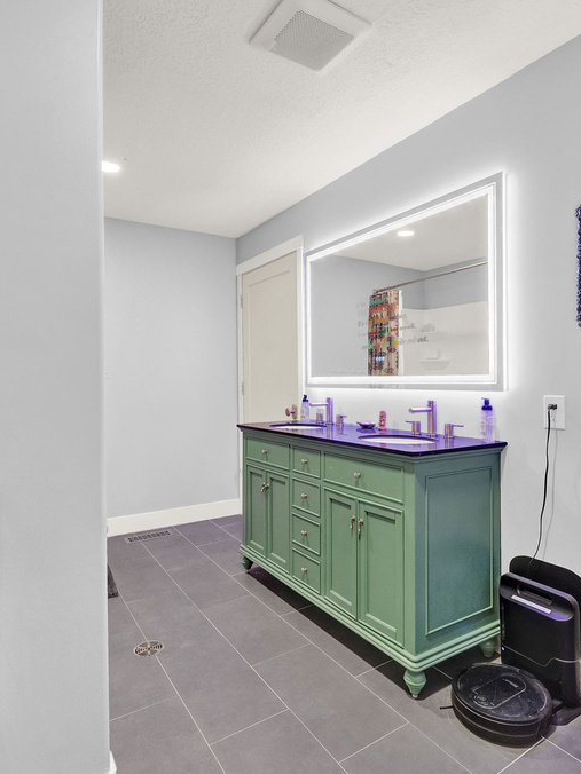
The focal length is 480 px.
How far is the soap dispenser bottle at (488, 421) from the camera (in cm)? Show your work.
Edges: (487, 398), (487, 441)
Physical span ≈ 19.4 cm
Span in pixels = 441 - 398 = 43 px
Depth = focal length * physical span / span in pixels = 480 * 19.4 / 43 = 216.6 cm
